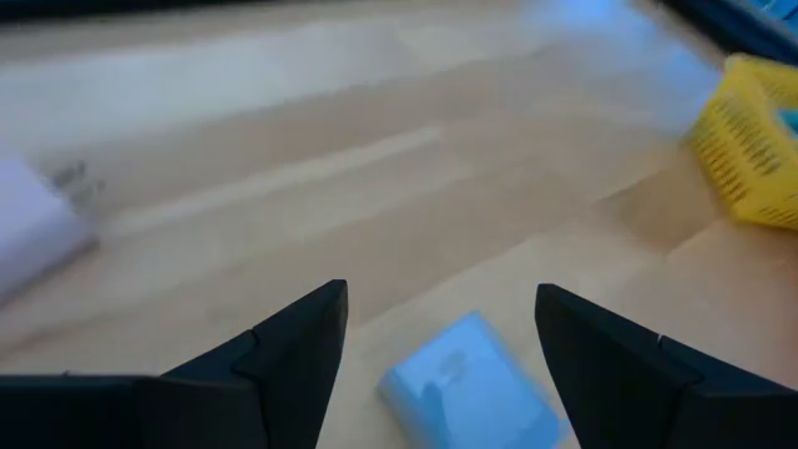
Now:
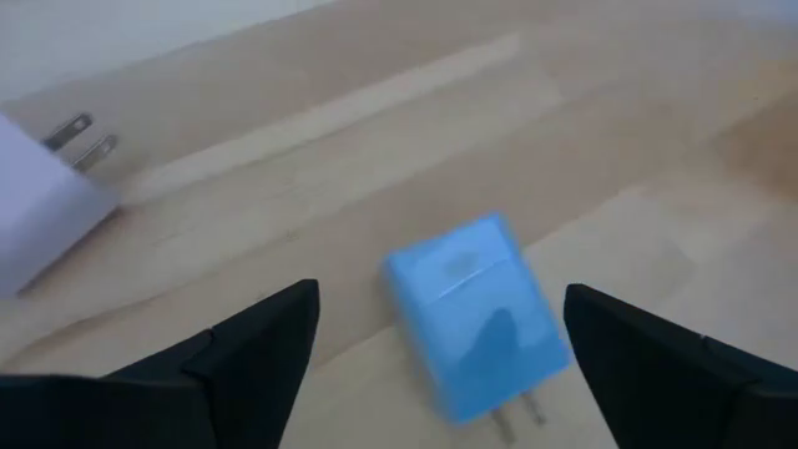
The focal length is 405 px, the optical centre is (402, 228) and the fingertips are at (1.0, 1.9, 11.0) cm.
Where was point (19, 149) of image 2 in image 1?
[20, 181]
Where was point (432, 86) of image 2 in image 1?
[368, 160]
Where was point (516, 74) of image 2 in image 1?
[437, 153]
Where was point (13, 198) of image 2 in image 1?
[13, 216]
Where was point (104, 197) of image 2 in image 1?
[86, 226]
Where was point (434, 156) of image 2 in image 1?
[368, 210]
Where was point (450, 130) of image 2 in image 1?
[382, 191]
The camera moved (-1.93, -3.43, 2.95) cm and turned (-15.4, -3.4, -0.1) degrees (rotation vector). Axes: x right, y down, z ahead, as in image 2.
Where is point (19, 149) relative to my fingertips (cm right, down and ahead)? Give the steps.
In image 1: (20, 181)
Lens distortion: small
Without the rotation = (20, 181) rotated by (15.4, 3.4, 0.1) degrees = (39, 69)
Shift in y = 69 - 149 = -80 px
Pixels from centre = 69 - 228 = -159 px
Depth = (focal length × move down - pixels from centre × move ahead) / shift = (405 × (-3.43) - (-159) × 2.95) / (-80) = (-1389.15 - (-469.05)) / (-80) = -920.1 / (-80) = 11.5 cm
Right of the camera = (x - centre x) × depth / focal length = (19 - 402) × 11.5 / 405 = -10.9 cm
Down from the camera = (y - centre y) × depth / focal length = (149 - 228) × 11.5 / 405 = -2.2 cm
From the fingertips = (right, down, depth) - fingertips = (-10.9, -2.2, 11.5) - (1.0, 1.9, 11.0) = (-11.9, -4.1, 0.5) cm
Is that point where the fingertips would close? no
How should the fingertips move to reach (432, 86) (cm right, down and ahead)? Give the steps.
In image 1: (368, 160)
Lens distortion: small
Without the rotation = (368, 160) rotated by (15.4, 3.4, 0.1) degrees = (391, 40)
Shift in y = 40 - 86 = -46 px
Pixels from centre = 40 - 228 = -188 px
Depth = (focal length × move down - pixels from centre × move ahead) / shift = (405 × (-3.43) - (-188) × 2.95) / (-46) = (-1389.15 - (-554.6)) / (-46) = -834.55 / (-46) = 18.1 cm
Right of the camera = (x - centre x) × depth / focal length = (432 - 402) × 18.1 / 405 = 1.3 cm
Down from the camera = (y - centre y) × depth / focal length = (86 - 228) × 18.1 / 405 = -6.3 cm
From the fingertips = (right, down, depth) - fingertips = (1.3, -6.3, 18.1) - (1.0, 1.9, 11.0) = (0.3, -8.2, 7.1) cm
Is that point where the fingertips would close? no
